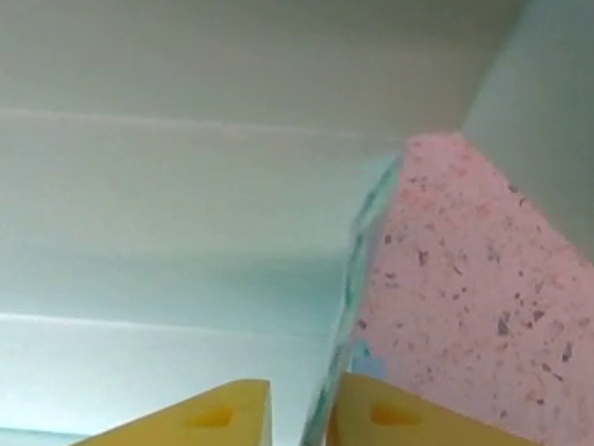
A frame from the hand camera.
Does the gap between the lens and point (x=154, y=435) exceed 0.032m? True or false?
True
